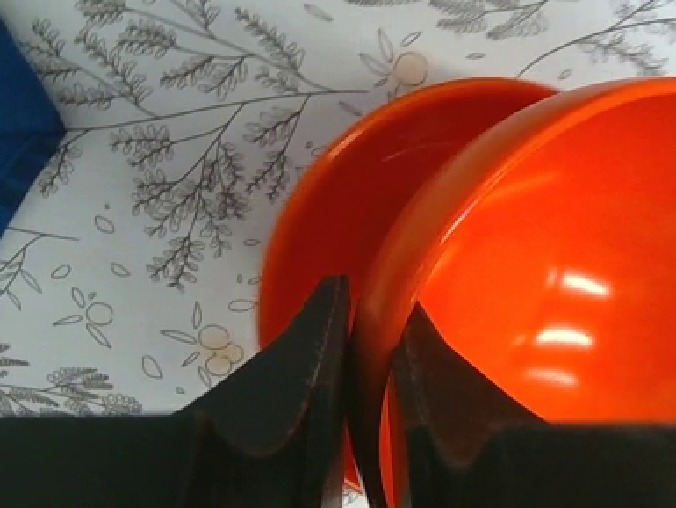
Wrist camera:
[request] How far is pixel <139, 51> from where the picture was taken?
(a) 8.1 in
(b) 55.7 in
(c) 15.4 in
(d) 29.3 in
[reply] a
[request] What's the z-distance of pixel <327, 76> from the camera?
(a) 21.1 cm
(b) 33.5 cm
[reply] a
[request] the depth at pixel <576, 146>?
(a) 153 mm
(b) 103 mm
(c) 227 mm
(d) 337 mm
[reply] a
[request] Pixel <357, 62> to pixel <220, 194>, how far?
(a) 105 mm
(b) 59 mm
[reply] b
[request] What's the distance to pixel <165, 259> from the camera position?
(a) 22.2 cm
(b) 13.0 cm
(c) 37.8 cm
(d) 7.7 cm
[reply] a
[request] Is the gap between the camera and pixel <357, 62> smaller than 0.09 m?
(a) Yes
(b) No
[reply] b
